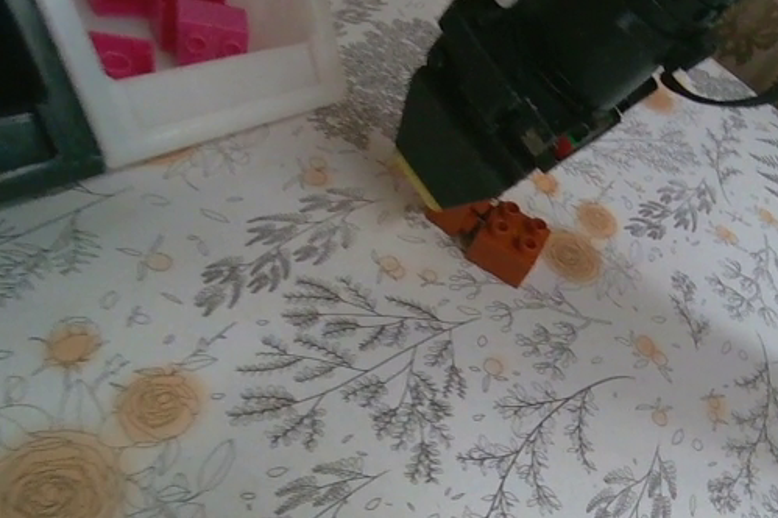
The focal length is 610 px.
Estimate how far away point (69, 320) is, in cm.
22.1
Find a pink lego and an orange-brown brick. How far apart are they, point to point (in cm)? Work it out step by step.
Pink lego: pixel (211, 27), depth ≈ 28.4 cm
Orange-brown brick: pixel (509, 244), depth ≈ 29.9 cm
Difference in the image plane ≈ 17.3 cm
Depth difference = 29.9 - 28.4 = 1.5 cm
Distance = sqrt(difference in the image plane^2 + depth difference^2) = sqrt(17.3^2 + 1.5^2) = 17.4 cm
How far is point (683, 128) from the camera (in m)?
0.465
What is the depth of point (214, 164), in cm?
28.4
